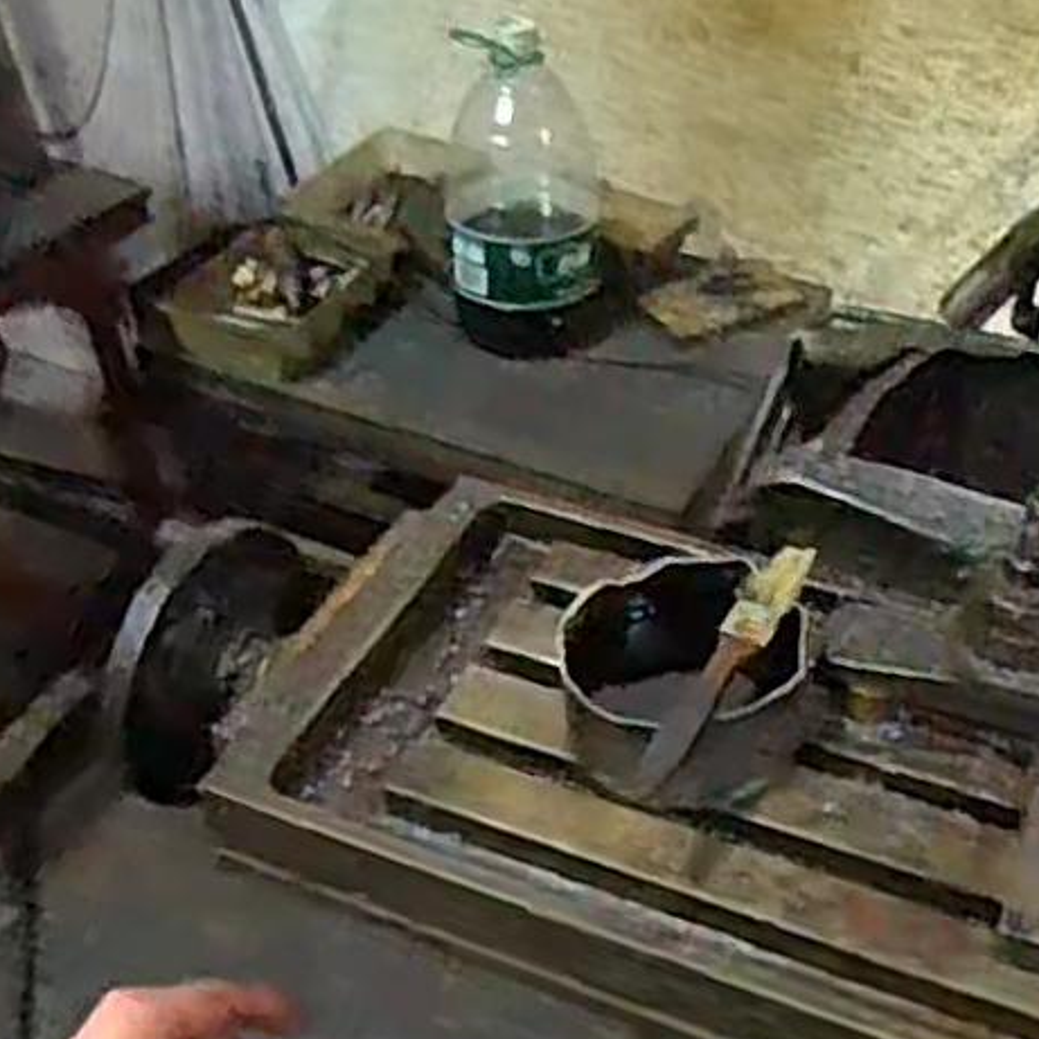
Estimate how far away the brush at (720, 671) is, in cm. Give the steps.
Edges: (800, 546), (636, 797)
True span across the line of sight ≈ 12.7 cm
Span in pixels = √((800 - 636)² + (797 - 546)²) = 300 px
Focal length ≈ 1390 px
Depth = focal length × true span / span in pixels = 1390 × 12.7 / 300 = 58.8 cm
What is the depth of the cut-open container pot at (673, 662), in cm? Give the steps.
Edges: (557, 663), (814, 663)
True span across the line of sight ≈ 11.4 cm
Span in pixels = 814 - 557 = 257 px
Depth = focal length × true span / span in pixels = 1390 × 11.4 / 257 = 61.7 cm
